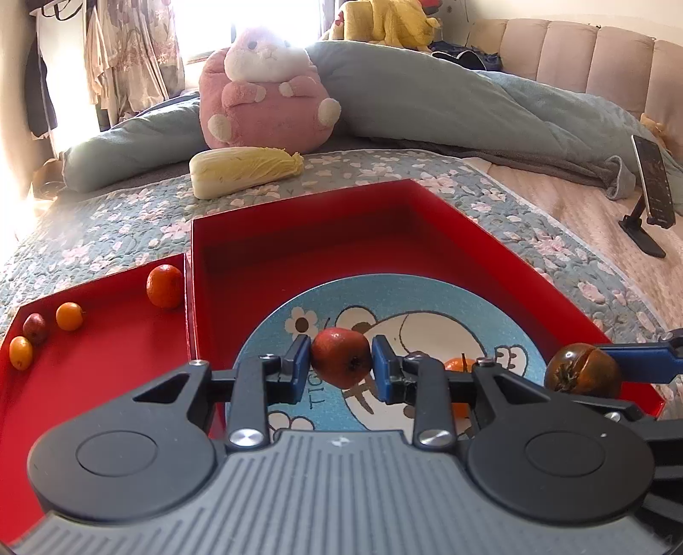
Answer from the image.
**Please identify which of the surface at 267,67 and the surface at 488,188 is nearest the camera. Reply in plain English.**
The surface at 488,188 is nearer.

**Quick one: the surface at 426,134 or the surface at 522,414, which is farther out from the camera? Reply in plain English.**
The surface at 426,134 is farther.

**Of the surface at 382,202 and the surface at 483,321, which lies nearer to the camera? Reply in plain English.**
The surface at 483,321 is closer to the camera.

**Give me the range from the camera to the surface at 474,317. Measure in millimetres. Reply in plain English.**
226mm from the camera.

